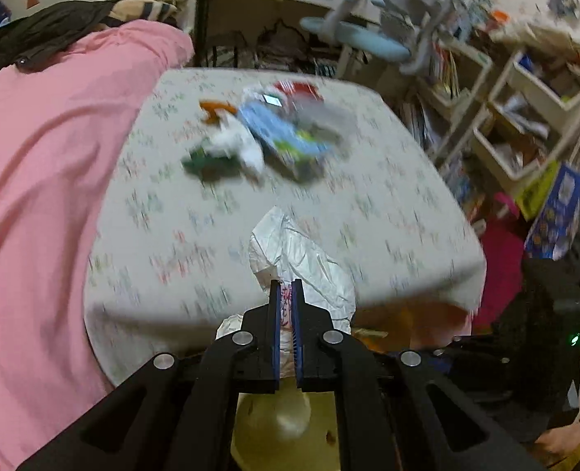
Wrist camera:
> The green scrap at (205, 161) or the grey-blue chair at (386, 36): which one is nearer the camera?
the green scrap
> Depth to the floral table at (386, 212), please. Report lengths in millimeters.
300 millimeters
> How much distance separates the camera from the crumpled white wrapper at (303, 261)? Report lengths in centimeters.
13.7 centimeters
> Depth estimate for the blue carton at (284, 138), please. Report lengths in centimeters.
28.4 centimeters
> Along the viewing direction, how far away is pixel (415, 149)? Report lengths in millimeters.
417 millimeters
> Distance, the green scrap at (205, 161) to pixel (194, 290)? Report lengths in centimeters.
14.0 centimeters
